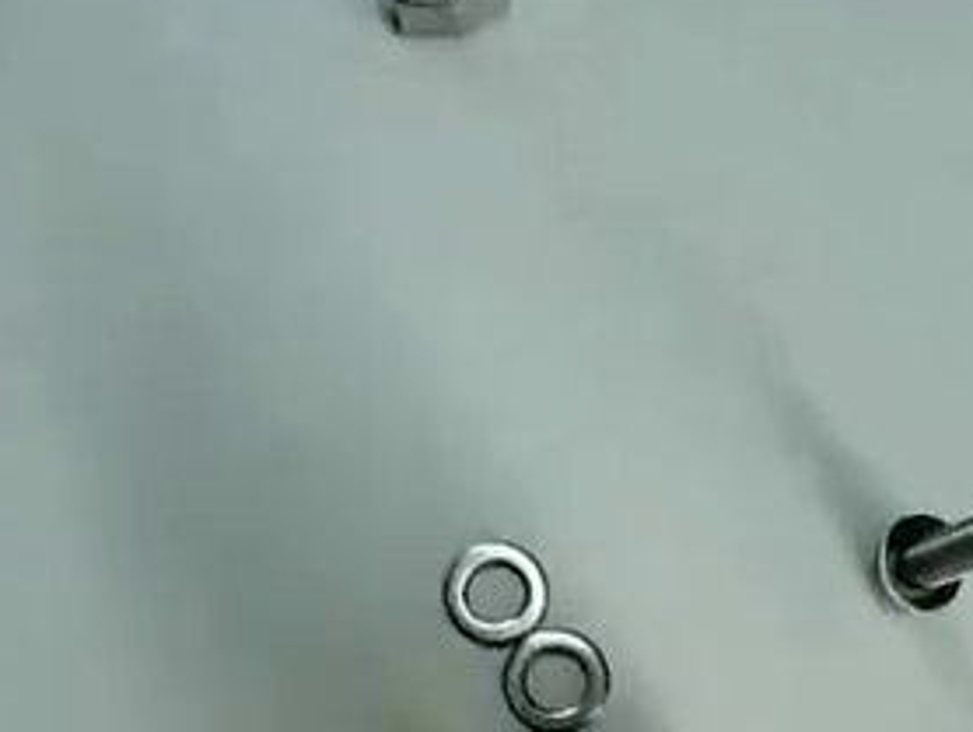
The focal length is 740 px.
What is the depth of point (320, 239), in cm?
16.0
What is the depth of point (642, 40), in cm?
17.8
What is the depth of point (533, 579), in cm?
13.7
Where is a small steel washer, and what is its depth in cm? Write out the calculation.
Position in the image: (481, 558)
Edges: (449, 614), (540, 569)
Span in the image = sqrt((540 - 449)**2 + (614 - 569)**2) = 102 px
True span ~ 1.9 cm
Distance from the camera = focal length * true span / span in the image = 740 * 1.9 / 102 = 13.8 cm
